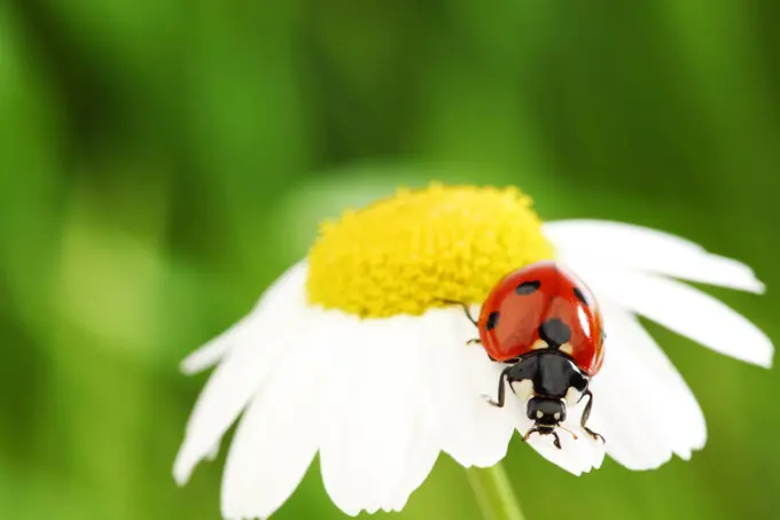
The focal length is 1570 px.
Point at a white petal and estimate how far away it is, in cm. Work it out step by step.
Position in the image: (244, 371)
Endpoints: (176, 479), (304, 265)
Size in pixels = √((304 − 176)² + (479 − 265)²) = 249 px
Physical size ≈ 1.2 cm
Distance from the camera = focal length × physical size ÷ size in pixels = 1570 × 1.2 ÷ 249 = 7.6 cm
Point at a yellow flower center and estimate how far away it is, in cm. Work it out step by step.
Position in the image: (424, 249)
Endpoints: (310, 277), (539, 222)
Size in pixels = √((539 − 310)² + (277 − 222)²) = 236 px
Physical size ≈ 1.1 cm
Distance from the camera = focal length × physical size ÷ size in pixels = 1570 × 1.1 ÷ 236 = 7.3 cm
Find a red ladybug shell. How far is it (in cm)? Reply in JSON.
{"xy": [543, 317], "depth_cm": 6.8}
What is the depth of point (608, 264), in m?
0.079
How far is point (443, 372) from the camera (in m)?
0.069
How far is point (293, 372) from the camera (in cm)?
7.2
